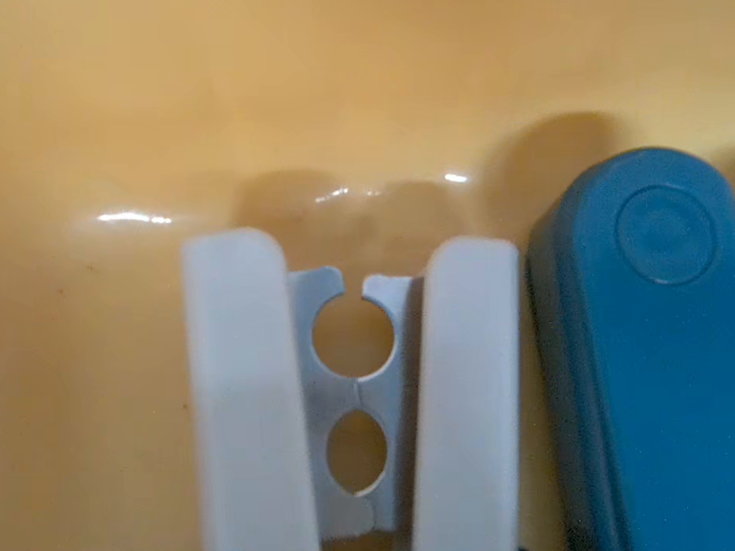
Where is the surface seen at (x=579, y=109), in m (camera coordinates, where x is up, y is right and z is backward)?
(0.032, 0.043, -0.110)

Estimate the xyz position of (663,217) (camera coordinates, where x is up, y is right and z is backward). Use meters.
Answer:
(0.009, 0.049, -0.090)

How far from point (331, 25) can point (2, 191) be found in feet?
0.22

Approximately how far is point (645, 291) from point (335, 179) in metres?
0.06

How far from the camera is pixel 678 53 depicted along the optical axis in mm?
114

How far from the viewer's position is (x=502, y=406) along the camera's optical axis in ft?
0.27

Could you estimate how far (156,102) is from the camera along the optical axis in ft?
0.31

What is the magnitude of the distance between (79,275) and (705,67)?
13.3 cm

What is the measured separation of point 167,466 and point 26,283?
0.04m

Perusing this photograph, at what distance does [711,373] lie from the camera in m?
0.08

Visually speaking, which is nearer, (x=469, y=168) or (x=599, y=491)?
(x=599, y=491)

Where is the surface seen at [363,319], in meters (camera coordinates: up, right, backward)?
(-0.008, -0.001, -0.101)

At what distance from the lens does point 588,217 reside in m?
0.09

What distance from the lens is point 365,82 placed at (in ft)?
0.33

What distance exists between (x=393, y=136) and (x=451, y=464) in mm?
57

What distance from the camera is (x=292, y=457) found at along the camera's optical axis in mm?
75

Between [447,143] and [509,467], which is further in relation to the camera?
[447,143]

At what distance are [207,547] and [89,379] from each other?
1.62 inches

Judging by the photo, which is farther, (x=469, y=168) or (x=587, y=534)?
(x=469, y=168)

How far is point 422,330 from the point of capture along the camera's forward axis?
0.283 ft

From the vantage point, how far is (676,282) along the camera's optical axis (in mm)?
87
